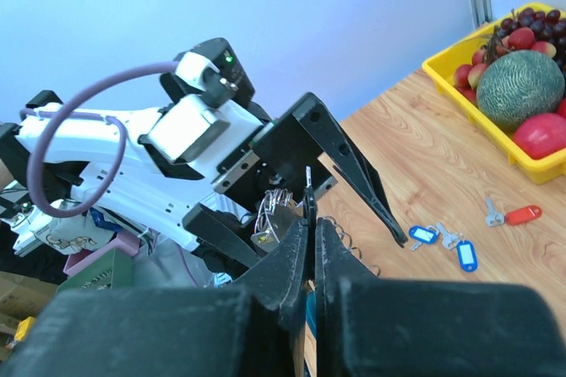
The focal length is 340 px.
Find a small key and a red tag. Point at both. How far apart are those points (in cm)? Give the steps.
Small key: at (450, 239), depth ~ 50.6 cm
Red tag: at (527, 214), depth ~ 47.3 cm
Difference across the image ~ 10.4 cm
Depth difference = 50.6 - 47.3 = 3.3 cm
Straight-line distance = sqrt(difference across the image**2 + depth difference**2) = sqrt(10.4**2 + 3.3**2) = 10.9 cm
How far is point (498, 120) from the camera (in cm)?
53.0
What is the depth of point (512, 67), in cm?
49.8
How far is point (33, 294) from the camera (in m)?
2.401
